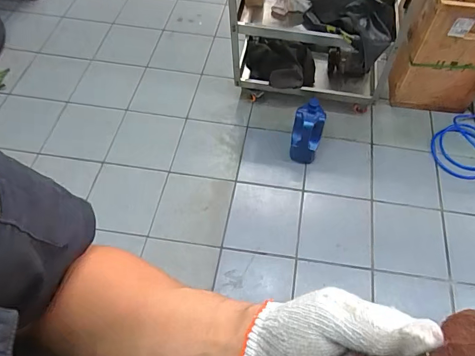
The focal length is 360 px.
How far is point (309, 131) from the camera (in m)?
1.579
